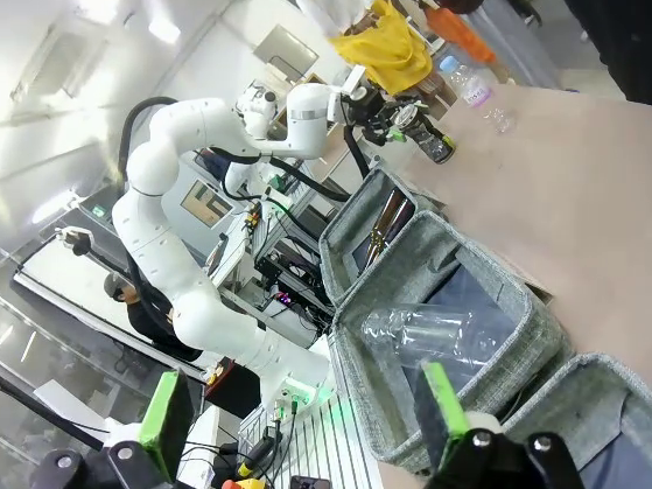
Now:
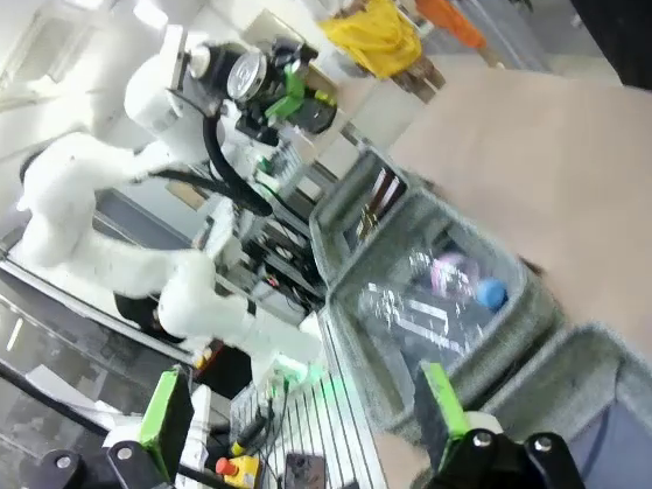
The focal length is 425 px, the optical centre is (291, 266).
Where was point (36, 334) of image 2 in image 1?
[49, 347]
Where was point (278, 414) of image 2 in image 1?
[285, 436]
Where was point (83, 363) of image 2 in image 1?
[96, 377]
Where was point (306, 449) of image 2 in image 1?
[312, 474]
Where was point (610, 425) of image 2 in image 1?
[615, 459]
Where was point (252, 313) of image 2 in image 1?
[264, 330]
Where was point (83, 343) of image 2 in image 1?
[96, 357]
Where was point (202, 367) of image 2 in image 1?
[213, 384]
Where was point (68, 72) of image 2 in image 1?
[82, 87]
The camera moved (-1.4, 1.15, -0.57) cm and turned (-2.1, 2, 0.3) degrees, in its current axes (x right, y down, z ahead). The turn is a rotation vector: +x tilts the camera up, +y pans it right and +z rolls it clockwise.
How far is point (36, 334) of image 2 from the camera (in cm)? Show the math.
In image 1: (49, 347)
Lens distortion: too large to triangulate
Depth ≈ 366.2 cm
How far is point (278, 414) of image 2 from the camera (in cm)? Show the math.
In image 1: (285, 436)
Lens distortion: too large to triangulate
Depth ≈ 98.0 cm
